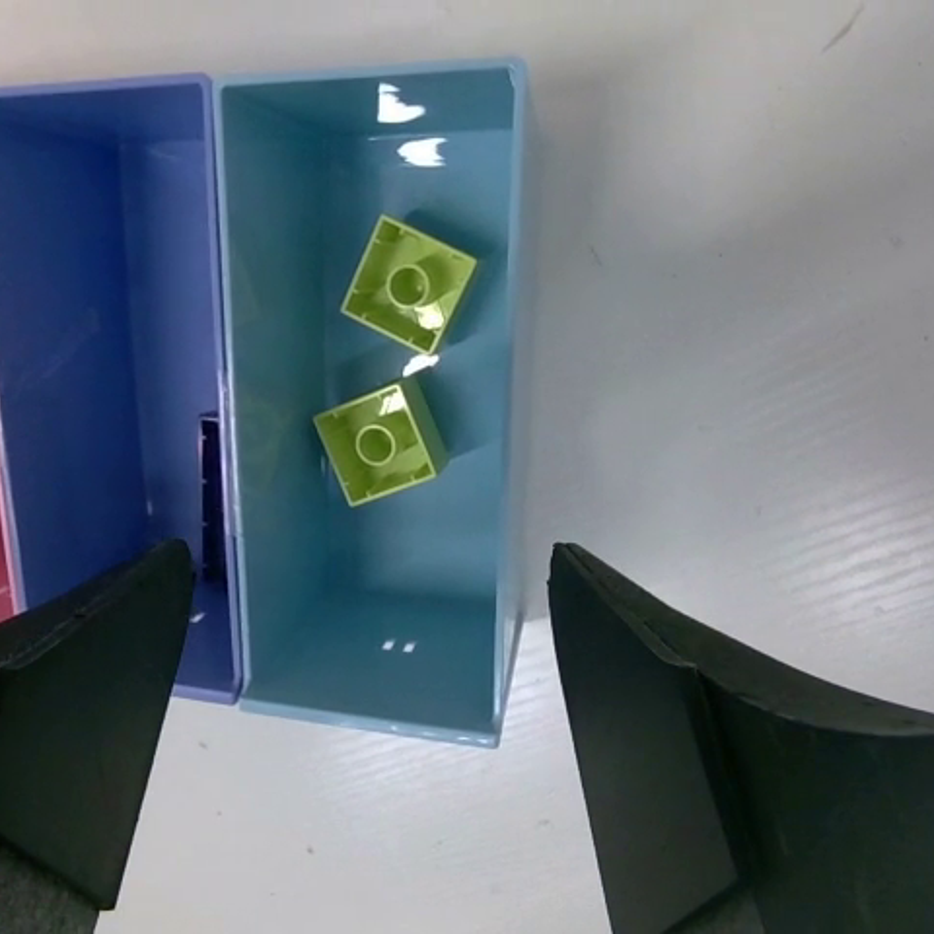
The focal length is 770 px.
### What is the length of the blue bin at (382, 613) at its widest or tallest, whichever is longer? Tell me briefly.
Measured end to end, the blue bin at (382, 613) is approximately 16.5cm.

